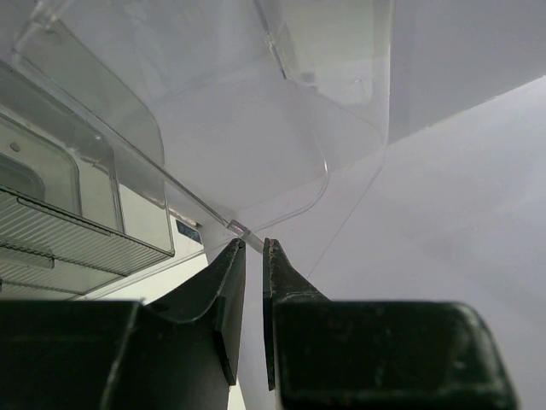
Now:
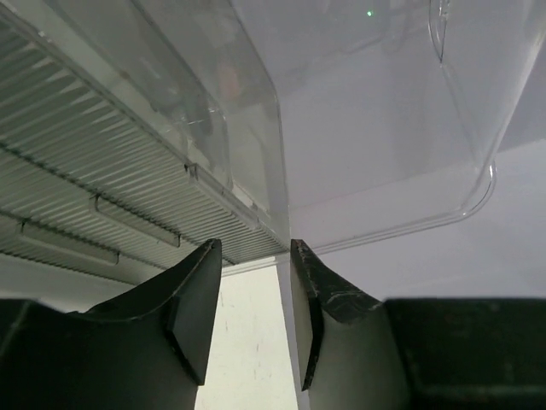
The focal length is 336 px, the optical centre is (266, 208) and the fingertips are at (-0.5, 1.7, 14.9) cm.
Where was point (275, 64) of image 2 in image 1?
[146, 93]
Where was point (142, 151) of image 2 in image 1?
out of view
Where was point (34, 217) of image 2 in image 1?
out of view
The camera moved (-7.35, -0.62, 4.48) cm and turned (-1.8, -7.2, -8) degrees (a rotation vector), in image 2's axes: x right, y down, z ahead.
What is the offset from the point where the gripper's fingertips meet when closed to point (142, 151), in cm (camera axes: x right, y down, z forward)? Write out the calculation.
In image 1: out of view, so can't triangulate
Estimated depth ~ 13.6 cm
Right of the camera = (x - centre x) * depth / focal length = (142 - 266) * 13.6 / 336 = -5.0 cm
Down from the camera = (y - centre y) * depth / focal length = (151 - 208) * 13.6 / 336 = -2.3 cm
From the fingertips = (right, down, depth) - fingertips = (-5.0, -2.3, 13.6) - (-0.5, 1.7, 14.9) = (-4.5, -4.0, -1.3) cm
Would closing now pinch that exact spot? no
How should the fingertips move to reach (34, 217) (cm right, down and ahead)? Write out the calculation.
In image 1: out of view, so can't triangulate
Estimated depth ~ 17.0 cm
Right of the camera ~ -11.9 cm
Down from the camera ~ 0.5 cm
From the fingertips = (right, down, depth) - fingertips = (-11.9, 0.5, 17.0) - (-0.5, 1.7, 14.9) = (-11.4, -1.2, 2.1) cm
Would closing now pinch that exact spot? no
